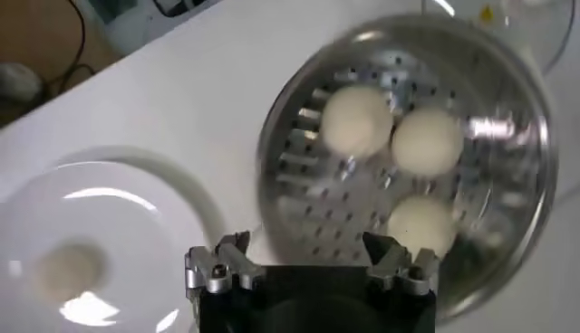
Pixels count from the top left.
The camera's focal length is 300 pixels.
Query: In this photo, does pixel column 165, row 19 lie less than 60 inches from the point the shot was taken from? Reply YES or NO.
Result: YES.
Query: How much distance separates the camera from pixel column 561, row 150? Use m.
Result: 0.589 metres.
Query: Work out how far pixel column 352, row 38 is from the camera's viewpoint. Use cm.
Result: 26.9 centimetres.
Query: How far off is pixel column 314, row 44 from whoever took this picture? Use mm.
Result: 478 millimetres.
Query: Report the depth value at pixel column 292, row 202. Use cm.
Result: 34.5 centimetres.
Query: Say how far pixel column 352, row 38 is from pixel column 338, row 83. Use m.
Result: 0.065 metres.
